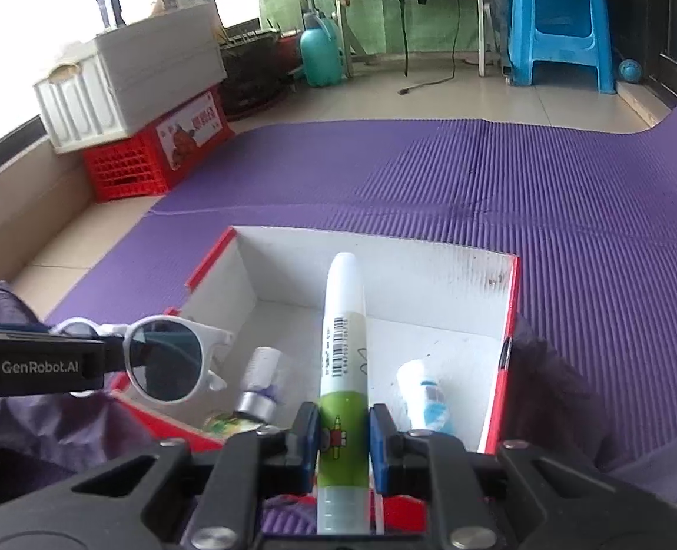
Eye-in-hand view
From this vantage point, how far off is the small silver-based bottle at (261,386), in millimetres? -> Roughly 371 mm.
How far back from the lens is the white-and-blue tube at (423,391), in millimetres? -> Roughly 344 mm.
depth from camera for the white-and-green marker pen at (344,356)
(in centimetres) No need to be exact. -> The white-and-green marker pen at (344,356) sits about 14 cm away.
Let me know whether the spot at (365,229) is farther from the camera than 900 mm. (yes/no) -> no
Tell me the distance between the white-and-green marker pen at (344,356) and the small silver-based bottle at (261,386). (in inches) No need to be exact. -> The distance is about 10 in.
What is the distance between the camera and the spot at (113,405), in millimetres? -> 391 mm from the camera.
